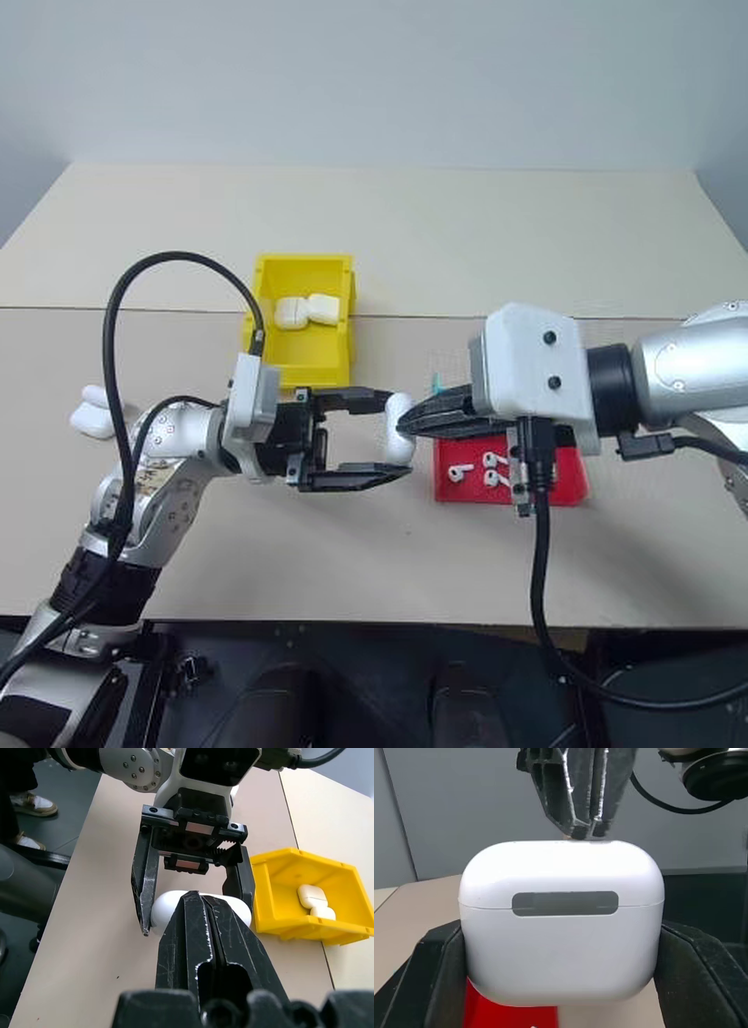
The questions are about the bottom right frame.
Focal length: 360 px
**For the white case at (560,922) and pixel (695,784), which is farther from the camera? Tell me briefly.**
Pixel (695,784), by depth.

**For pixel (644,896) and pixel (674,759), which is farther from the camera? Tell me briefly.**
Pixel (674,759), by depth.

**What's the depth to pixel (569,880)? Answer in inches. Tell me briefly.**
It's about 3.2 inches away.

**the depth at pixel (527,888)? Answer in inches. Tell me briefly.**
That's 3.2 inches.

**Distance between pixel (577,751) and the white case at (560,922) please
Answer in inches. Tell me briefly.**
Just about 1.6 inches.

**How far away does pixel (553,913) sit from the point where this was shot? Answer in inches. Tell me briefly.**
It's about 3.2 inches away.

